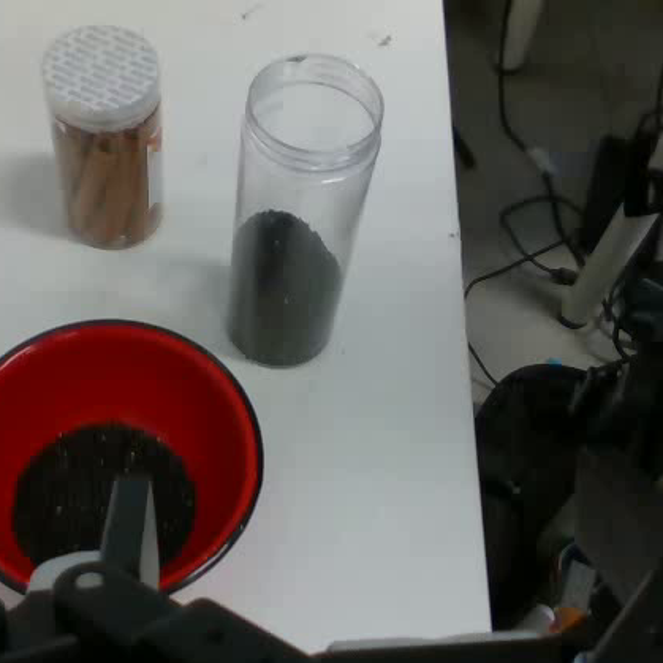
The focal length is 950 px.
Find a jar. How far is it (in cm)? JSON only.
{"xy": [314, 106], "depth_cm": 42.8}
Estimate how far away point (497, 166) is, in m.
1.39
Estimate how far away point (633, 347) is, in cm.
123.8
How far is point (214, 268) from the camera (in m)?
0.59
